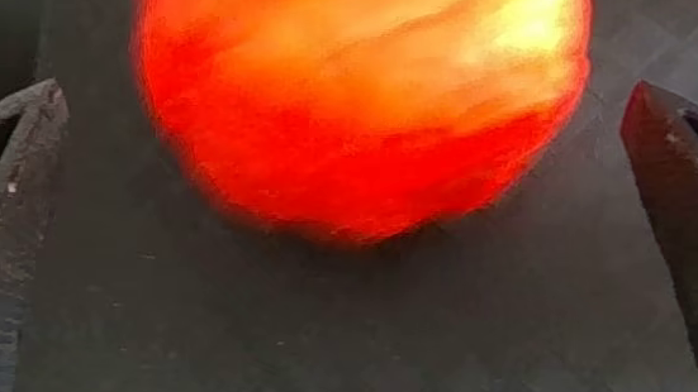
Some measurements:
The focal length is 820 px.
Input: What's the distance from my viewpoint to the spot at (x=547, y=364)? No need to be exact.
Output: 18cm.
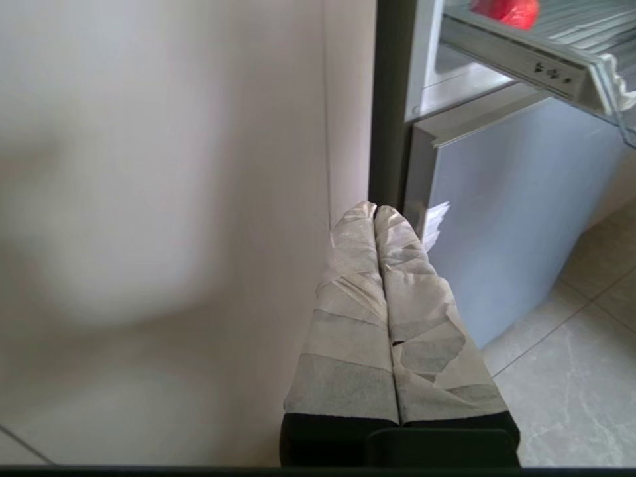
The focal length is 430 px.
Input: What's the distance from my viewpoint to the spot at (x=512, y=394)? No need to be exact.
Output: 109cm.
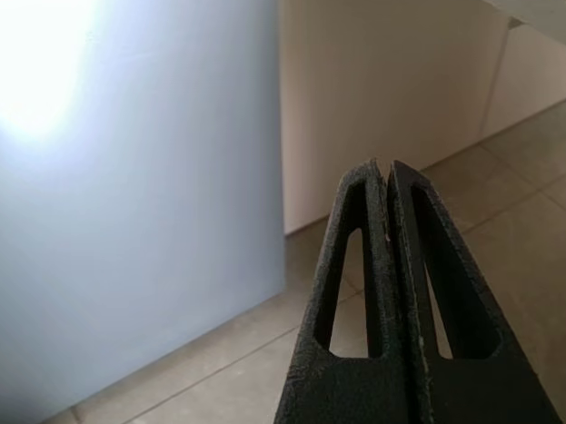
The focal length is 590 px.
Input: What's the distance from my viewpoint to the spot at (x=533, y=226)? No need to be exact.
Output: 136cm.
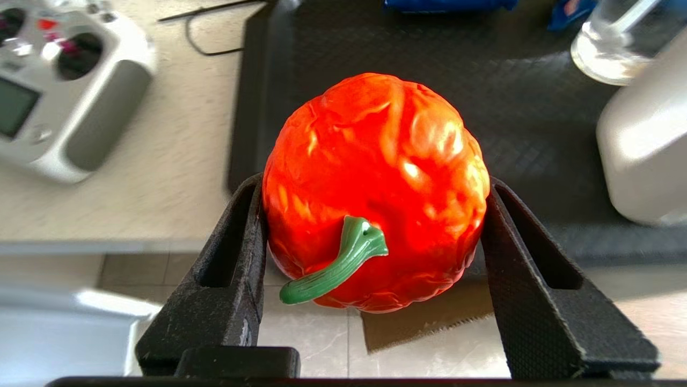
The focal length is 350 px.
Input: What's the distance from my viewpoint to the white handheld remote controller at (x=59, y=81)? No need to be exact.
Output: 31cm.
